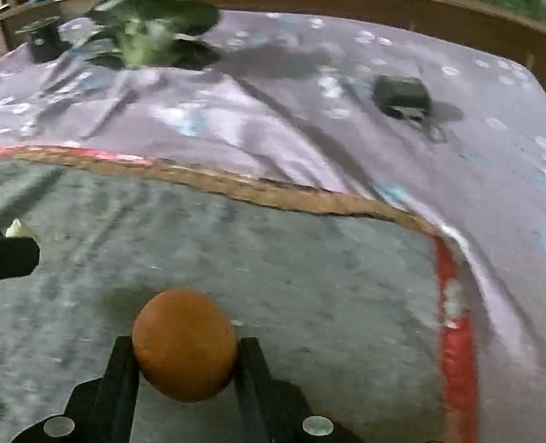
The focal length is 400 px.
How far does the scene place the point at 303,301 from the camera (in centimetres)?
19.3

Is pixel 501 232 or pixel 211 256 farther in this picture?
pixel 501 232

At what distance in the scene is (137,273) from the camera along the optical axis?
0.669 feet

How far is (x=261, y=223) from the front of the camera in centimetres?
23.2

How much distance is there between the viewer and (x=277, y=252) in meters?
0.216

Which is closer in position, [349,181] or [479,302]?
[479,302]

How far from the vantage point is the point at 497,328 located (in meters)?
0.185

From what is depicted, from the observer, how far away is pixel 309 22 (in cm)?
56.7

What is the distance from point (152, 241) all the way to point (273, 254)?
6.9 centimetres

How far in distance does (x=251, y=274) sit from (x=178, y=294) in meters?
0.096

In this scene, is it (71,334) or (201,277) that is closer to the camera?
(71,334)

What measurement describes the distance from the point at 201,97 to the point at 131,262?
0.671ft

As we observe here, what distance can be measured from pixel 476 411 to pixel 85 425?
160 millimetres

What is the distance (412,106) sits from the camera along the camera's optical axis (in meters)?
0.340

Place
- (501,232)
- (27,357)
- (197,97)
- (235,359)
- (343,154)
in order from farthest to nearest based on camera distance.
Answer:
(197,97)
(343,154)
(501,232)
(27,357)
(235,359)

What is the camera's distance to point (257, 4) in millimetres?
1171

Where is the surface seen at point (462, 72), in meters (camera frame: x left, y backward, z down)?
(-0.248, -0.448, -0.187)

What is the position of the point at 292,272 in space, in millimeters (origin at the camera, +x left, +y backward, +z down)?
(-11, -207, 26)

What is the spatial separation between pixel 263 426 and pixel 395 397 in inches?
3.97

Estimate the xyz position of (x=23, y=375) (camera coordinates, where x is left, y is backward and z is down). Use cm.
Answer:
(11.4, -15.3, 7.3)

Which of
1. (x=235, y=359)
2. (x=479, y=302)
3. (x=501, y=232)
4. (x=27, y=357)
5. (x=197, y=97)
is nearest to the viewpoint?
(x=235, y=359)

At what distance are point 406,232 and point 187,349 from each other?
154 millimetres

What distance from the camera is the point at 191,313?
0.104 meters
